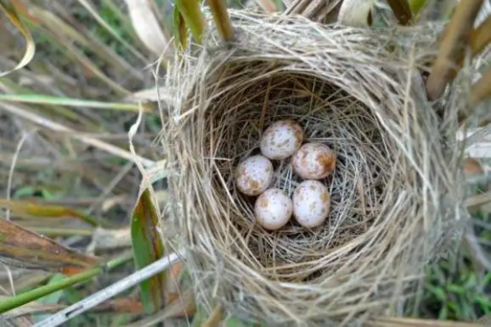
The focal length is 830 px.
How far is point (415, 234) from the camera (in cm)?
24.0
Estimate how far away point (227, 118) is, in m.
0.289
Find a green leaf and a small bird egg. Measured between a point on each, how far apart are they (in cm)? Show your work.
Green leaf: at (147, 249), depth ~ 27.3 cm
Small bird egg: at (311, 203), depth ~ 29.5 cm
Gap across the image ~ 5.7 cm
Depth gap = 29.5 - 27.3 = 2.2 cm
Straight-line distance = sqrt(gap across the image**2 + depth gap**2) = sqrt(5.7**2 + 2.2**2) = 6.1 cm
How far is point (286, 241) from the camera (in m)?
0.301
